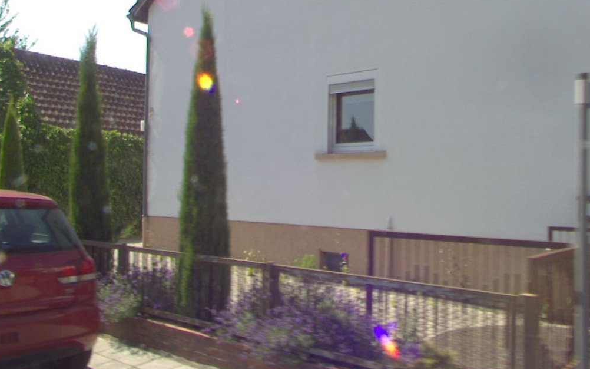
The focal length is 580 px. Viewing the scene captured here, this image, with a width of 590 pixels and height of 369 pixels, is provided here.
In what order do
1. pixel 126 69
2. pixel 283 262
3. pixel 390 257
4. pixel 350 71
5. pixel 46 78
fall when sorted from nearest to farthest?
pixel 390 257, pixel 350 71, pixel 283 262, pixel 46 78, pixel 126 69

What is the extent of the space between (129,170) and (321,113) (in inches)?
383

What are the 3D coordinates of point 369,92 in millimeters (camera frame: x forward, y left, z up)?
(9428, -1200, 1447)

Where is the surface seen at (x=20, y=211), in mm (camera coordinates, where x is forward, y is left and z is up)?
(5430, 2598, -247)

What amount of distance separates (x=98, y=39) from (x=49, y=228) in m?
2.76

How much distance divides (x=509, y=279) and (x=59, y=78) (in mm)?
15275

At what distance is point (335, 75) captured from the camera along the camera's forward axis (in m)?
9.25

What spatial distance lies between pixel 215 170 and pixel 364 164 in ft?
13.2

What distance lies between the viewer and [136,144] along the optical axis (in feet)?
58.0

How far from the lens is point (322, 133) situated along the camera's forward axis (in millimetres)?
9428

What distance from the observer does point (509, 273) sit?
7453mm

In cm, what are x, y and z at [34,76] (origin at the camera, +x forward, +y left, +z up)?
(1729, 790, 312)

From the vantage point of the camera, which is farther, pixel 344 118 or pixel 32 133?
pixel 32 133

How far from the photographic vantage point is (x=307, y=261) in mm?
9249

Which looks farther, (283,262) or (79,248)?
(283,262)

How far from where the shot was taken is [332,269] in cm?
942

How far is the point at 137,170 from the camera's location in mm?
17727

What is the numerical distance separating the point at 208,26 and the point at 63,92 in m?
13.8

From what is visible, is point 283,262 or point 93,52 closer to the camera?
point 93,52

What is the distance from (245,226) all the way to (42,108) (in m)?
8.98

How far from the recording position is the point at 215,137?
5310 mm

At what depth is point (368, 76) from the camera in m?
8.87

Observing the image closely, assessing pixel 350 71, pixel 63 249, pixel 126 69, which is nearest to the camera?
pixel 63 249
